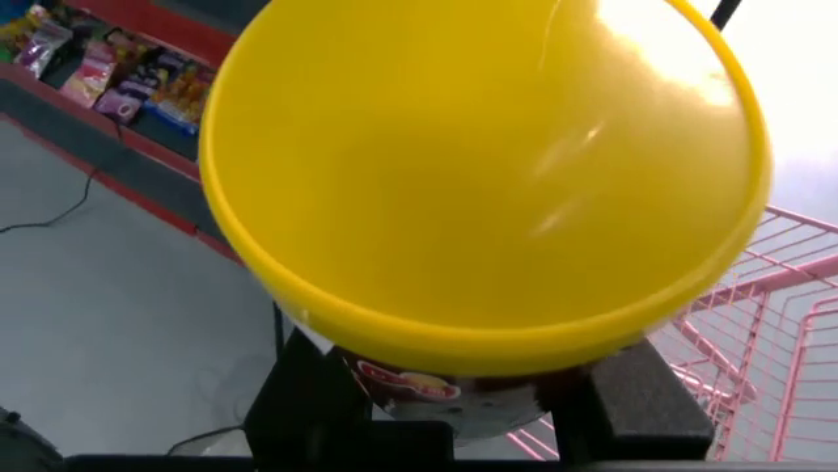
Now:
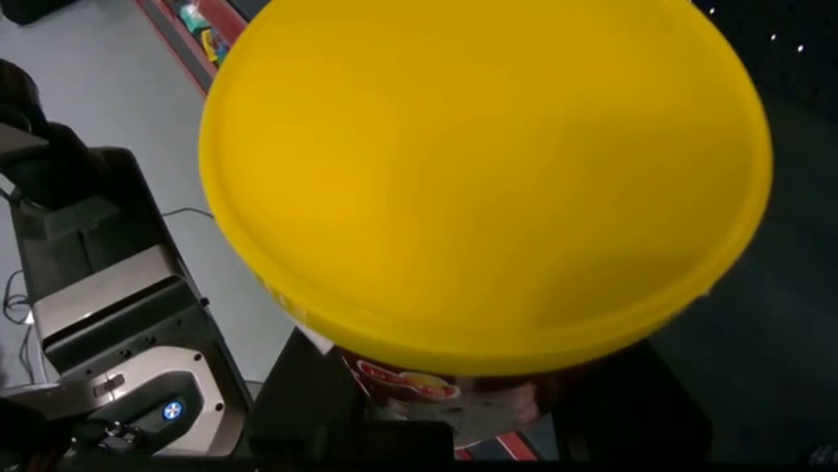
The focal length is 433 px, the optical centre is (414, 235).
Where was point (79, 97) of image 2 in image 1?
out of view
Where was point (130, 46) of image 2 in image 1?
out of view
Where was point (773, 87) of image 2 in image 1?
out of view
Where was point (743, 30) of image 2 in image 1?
out of view
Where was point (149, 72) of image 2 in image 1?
out of view
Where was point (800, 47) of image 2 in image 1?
out of view
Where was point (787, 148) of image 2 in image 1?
out of view
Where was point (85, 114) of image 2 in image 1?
out of view
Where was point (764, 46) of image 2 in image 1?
out of view
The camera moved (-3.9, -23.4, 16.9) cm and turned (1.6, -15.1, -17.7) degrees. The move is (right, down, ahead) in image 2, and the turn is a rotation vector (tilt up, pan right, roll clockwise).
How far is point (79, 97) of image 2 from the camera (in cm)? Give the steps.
Match in image 1: out of view, so can't triangulate
Estimated depth ≈ 180.5 cm
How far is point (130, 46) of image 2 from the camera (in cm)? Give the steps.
Match in image 1: out of view, so can't triangulate
Estimated depth ≈ 193.0 cm
